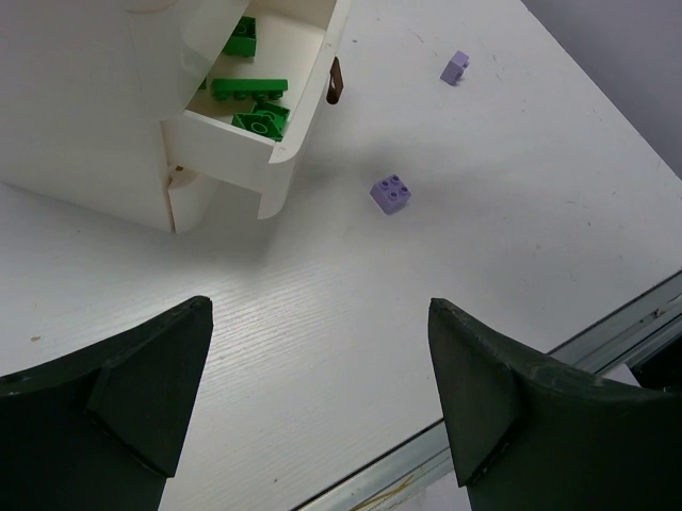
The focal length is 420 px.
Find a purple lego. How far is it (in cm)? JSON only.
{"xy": [389, 192], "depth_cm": 46.3}
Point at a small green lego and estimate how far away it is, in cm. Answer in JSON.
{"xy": [224, 87], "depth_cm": 35.2}
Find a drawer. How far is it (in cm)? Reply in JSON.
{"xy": [299, 31], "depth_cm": 44.3}
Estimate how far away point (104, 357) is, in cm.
8.9
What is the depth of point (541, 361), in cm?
8.9
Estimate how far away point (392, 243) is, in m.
0.46
